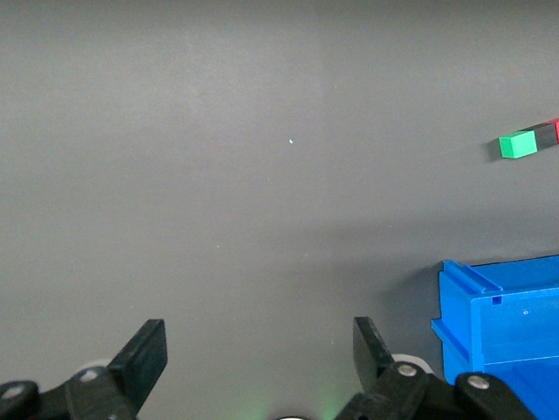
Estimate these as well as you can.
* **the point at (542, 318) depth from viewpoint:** 63.1 cm
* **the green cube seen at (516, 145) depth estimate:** 53.8 cm
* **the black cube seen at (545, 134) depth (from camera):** 54.0 cm
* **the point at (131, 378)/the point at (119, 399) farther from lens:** The point at (131, 378)
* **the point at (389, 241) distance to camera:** 60.4 cm
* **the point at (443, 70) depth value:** 54.8 cm
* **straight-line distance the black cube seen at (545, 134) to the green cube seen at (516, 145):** 5.1 cm
